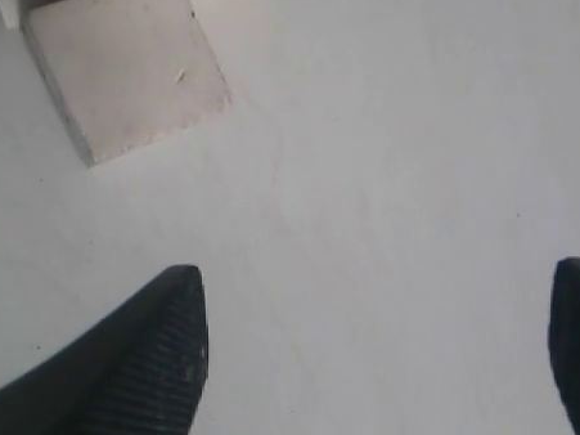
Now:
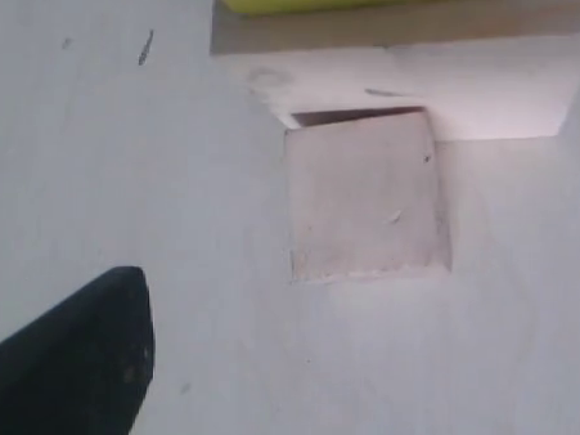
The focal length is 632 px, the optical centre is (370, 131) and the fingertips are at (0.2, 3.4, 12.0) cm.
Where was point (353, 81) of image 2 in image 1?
out of view
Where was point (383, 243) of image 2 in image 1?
[175, 102]
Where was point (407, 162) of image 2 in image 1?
[174, 21]
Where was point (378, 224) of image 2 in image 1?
[165, 86]
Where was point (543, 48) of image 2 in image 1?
out of view
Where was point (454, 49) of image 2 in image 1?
out of view
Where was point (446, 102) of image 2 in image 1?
out of view
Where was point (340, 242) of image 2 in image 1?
[131, 113]
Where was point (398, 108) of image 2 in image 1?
out of view
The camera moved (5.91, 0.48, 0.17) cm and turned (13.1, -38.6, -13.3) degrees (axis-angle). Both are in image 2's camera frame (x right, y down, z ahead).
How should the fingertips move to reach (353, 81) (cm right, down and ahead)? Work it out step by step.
Same point in image 1: out of view, so can't triangulate
Estimated depth ≈ 15.1 cm
Right of the camera = (x - centre x) · depth / focal length = (353 - 370) · 15.1 / 632 = -0.4 cm
Down from the camera = (y - centre y) · depth / focal length = (81 - 131) · 15.1 / 632 = -1.2 cm
Offset = (right, down, depth) - fingertips = (-0.4, -1.2, 15.1) - (0.2, 3.4, 12.0) = (-0.6, -4.6, 3.1) cm
Between the fingers? no
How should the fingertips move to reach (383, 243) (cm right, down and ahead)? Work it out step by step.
Same point in image 1: (175, 102)
Lens distortion: small
With the camera's turn undone = (175, 102) rotated by (-13.1, 38.6, 13.3) degrees = (611, 260)
Disparity in x = 611 - 383 = 228 px
Pixels from centre = 611 - 370 = 241 px
Depth = (focal length · move right - pixels from centre · move ahead) / disparity = (632 · 5.91 - 241 · 0.17) / 228 = (3735.12 - 40.97) / 228 = 3694.15 / 228 = 16.2 cm
Right of the camera = (x - centre x) · depth / focal length = (383 - 370) · 16.2 / 632 = 0.3 cm
Down from the camera = (y - centre y) · depth / focal length = (243 - 131) · 16.2 / 632 = 2.9 cm
Offset = (right, down, depth) - fingertips = (0.3, 2.9, 16.2) - (0.2, 3.4, 12.0) = (0.1, -0.5, 4.2) cm
Between the fingers? no
